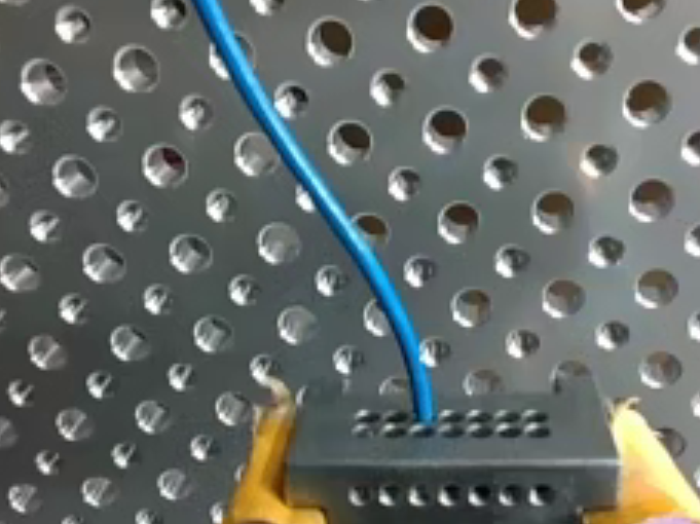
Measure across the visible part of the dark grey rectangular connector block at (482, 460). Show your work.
Actual size ≈ 4.3 cm
Opposite edges: (287, 467), (613, 456)
Apparent size = √((613 − 287)² + (467 − 456)²) = 326 px
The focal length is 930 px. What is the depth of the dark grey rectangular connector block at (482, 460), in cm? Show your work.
Distance = focal length × actual size ÷ apparent size = 930 × 4.3 ÷ 326 = 12.3 cm
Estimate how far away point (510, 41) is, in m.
0.180
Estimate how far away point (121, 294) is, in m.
0.211
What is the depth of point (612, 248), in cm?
20.1
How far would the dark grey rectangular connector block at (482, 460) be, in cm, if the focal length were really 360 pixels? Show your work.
Distance = focal length × actual size ÷ apparent size = 360 × 4.3 ÷ 326 = 4.7 cm
